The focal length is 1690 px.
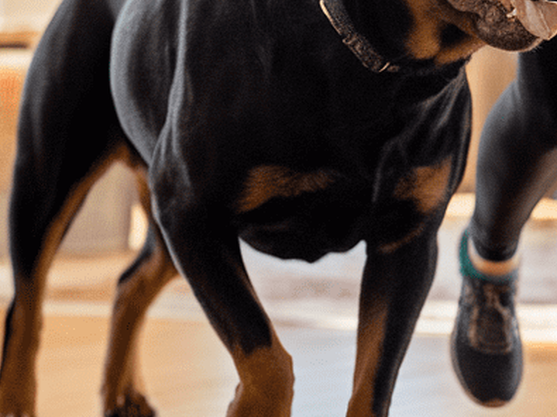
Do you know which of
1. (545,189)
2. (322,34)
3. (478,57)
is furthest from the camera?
(478,57)

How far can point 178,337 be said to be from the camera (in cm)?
320

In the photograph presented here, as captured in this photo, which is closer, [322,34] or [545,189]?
[322,34]

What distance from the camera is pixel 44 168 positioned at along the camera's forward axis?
2.14 metres

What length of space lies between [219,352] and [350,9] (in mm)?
1506

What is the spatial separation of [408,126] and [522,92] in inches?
15.5

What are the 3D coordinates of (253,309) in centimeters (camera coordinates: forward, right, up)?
(171, -2, -10)

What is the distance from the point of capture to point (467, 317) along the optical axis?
2.18 meters

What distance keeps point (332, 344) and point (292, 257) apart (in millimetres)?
1291

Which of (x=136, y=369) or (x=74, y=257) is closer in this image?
(x=136, y=369)

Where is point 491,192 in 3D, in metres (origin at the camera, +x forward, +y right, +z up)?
(2.10, 0.27, 0.02)

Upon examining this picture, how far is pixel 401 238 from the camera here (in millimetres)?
1732

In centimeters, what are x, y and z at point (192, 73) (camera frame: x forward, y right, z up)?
(171, -9, 14)

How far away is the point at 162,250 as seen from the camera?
2295 millimetres

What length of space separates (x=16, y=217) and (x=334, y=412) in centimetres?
58

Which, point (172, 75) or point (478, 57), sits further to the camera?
point (478, 57)

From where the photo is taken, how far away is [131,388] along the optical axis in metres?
2.40

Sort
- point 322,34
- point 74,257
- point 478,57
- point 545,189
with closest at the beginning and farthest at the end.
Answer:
point 322,34 → point 545,189 → point 74,257 → point 478,57

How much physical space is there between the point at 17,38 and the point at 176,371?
190 centimetres

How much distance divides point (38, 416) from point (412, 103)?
1.02 metres

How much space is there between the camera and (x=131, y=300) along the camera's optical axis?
234 cm

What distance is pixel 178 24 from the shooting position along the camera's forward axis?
1.80m

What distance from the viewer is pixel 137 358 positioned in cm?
239
